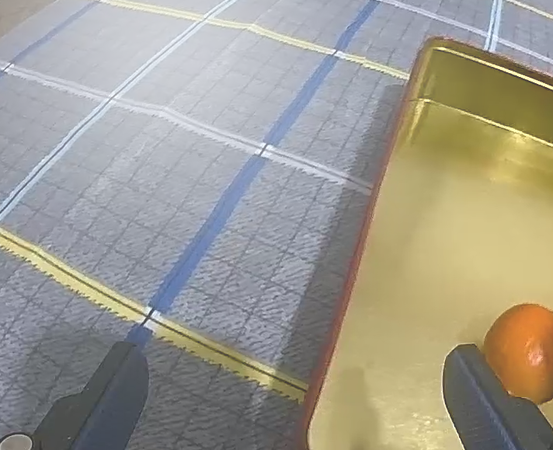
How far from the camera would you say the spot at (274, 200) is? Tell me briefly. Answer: I'd estimate 23.0cm.
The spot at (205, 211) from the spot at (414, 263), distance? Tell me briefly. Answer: That's roughly 10.0cm.
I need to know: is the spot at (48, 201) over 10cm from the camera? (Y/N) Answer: Y.
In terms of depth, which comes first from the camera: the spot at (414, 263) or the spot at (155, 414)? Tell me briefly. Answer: The spot at (155, 414), I think.
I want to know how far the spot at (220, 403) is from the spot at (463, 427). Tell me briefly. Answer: Roughly 10.0cm.
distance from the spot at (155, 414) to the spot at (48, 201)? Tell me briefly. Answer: Close to 12.2cm.
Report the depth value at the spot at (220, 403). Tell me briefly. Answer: 17.0cm or so.
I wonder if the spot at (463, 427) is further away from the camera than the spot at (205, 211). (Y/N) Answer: N.
